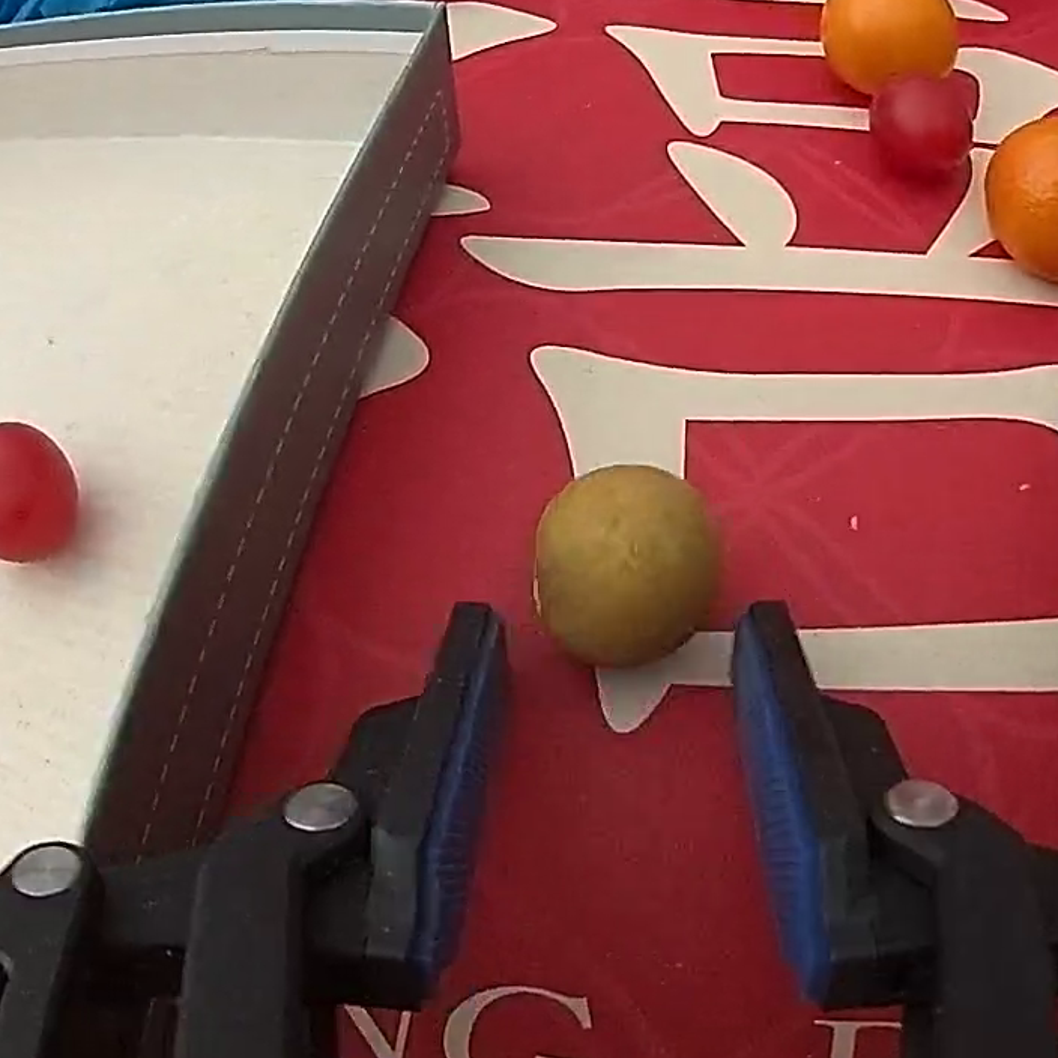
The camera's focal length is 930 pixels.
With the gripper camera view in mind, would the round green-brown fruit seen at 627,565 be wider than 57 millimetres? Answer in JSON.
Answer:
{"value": false}
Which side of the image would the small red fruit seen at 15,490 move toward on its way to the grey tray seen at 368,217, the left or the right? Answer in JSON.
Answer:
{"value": "right"}
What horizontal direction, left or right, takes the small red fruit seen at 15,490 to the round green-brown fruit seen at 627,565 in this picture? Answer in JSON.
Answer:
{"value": "right"}
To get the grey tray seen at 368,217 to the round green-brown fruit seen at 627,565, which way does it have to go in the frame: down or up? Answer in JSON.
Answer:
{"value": "down"}
